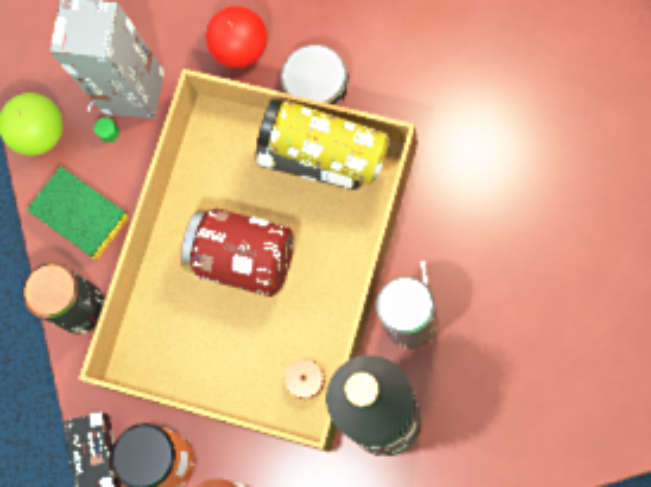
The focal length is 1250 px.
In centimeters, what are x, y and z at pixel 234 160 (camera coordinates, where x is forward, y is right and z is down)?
(160.4, -11.7, -10.6)

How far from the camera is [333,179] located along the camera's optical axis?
1.54 m

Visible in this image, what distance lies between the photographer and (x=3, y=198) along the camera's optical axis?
2375 mm

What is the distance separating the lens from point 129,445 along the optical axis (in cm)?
142.8

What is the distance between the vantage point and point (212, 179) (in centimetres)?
160.2

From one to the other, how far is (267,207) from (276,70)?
0.612 ft

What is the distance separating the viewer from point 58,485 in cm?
223.7

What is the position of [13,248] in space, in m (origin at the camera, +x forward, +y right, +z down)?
(2.349, -0.579, 0.008)

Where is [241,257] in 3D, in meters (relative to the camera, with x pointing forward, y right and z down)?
(1.484, -0.099, 0.017)

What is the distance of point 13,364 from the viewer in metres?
2.30

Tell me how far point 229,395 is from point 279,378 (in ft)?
0.21

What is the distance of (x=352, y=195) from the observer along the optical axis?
157.5 centimetres

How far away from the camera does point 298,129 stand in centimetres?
146.3

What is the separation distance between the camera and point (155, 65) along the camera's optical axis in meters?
1.61

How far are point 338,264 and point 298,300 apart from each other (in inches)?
2.62
